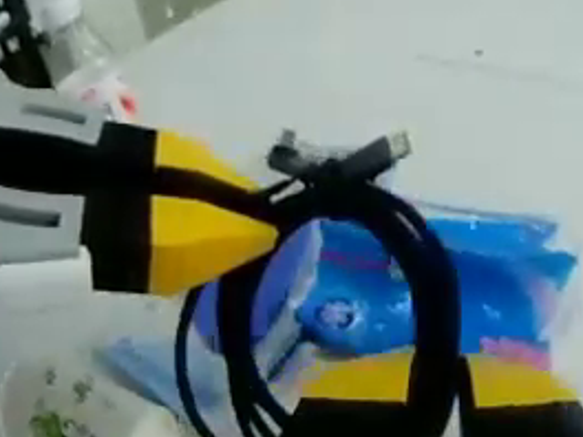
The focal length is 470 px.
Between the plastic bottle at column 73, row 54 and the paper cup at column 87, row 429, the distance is 251 mm.
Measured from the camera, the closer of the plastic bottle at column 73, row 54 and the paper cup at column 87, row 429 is the paper cup.
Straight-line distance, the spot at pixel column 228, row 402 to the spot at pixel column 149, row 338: 81 mm.
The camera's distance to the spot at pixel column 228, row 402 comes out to 230 mm.
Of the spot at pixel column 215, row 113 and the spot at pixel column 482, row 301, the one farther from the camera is the spot at pixel column 215, row 113.
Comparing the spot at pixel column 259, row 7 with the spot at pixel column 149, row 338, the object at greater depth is the spot at pixel column 259, row 7.
